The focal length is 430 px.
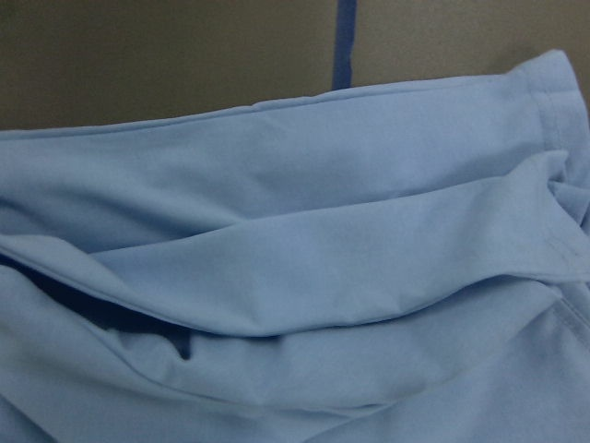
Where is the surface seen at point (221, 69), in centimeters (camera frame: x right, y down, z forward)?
(-3.8, -7.8, 22.0)

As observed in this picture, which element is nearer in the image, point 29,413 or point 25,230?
point 29,413

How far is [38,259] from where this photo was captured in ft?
0.590

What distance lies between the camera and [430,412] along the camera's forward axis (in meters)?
0.206

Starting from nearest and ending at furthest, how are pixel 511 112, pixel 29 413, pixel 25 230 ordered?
pixel 29 413
pixel 25 230
pixel 511 112

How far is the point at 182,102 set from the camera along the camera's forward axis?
0.715 ft

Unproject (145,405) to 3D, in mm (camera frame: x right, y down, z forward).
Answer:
(-63, 77, 178)

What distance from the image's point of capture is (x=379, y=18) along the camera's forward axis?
0.225m

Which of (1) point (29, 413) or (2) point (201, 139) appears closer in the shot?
(1) point (29, 413)

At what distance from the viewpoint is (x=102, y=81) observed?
21.7cm

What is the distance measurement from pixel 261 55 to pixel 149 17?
61 mm

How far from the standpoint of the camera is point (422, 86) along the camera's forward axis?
0.727 ft

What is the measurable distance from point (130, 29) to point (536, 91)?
0.697 ft

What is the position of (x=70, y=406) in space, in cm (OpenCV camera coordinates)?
(-9.1, 7.5, 17.2)

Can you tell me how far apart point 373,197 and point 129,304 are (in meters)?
0.126

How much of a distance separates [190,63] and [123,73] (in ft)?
0.113

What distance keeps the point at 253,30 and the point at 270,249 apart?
0.375 feet

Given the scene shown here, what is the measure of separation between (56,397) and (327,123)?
6.75 inches

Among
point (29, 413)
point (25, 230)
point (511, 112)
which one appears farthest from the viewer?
point (511, 112)

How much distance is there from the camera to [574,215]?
0.219 metres

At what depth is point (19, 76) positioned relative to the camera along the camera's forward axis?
0.216m

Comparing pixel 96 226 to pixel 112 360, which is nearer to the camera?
pixel 112 360

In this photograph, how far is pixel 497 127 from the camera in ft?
0.729
